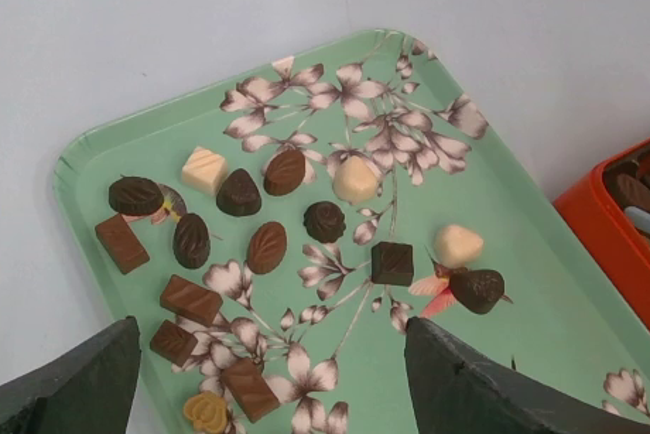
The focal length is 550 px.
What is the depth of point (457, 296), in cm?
37.1
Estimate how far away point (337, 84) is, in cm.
43.3
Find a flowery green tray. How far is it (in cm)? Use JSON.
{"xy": [372, 95], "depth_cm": 43.2}
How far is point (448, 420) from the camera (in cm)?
11.1
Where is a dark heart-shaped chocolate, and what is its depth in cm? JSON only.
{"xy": [239, 197], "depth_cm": 36.8}
